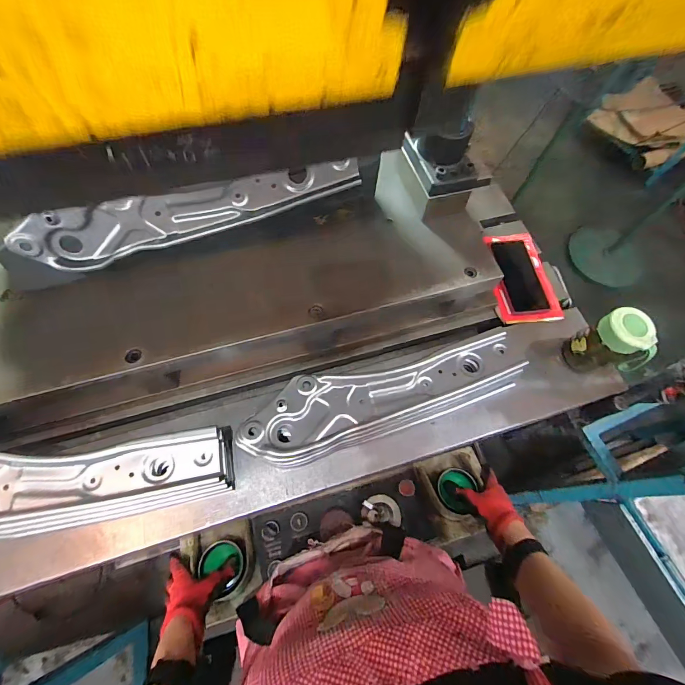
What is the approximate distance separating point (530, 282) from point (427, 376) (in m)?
0.332

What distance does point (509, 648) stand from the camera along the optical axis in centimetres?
21.1

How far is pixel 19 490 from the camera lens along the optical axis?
0.462 m

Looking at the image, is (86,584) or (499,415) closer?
(499,415)

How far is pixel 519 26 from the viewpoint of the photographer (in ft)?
0.436

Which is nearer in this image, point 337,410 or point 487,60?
point 487,60

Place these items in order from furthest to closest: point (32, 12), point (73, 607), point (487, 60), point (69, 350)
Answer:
point (73, 607)
point (69, 350)
point (487, 60)
point (32, 12)

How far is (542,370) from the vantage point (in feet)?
2.017

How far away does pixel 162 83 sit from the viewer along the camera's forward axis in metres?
0.115

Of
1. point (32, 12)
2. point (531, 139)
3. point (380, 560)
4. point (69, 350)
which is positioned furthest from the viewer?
point (531, 139)

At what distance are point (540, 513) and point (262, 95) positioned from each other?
5.186 ft

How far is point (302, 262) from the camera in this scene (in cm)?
54.4

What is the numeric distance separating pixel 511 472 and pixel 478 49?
5.304 ft

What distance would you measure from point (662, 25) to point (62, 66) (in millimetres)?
228

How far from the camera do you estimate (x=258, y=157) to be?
444 mm

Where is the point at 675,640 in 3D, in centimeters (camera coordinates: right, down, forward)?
(76.6, 68.7, 81.9)

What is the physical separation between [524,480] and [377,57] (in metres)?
1.639

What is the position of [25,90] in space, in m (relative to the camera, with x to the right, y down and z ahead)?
(-0.094, -0.075, 0.106)

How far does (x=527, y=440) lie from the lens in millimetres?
1413

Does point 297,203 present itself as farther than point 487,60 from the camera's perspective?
Yes

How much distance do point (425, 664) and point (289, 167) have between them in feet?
1.662

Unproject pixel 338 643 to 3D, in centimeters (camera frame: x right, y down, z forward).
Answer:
(-0.3, 21.4, 25.4)

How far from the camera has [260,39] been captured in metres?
0.112
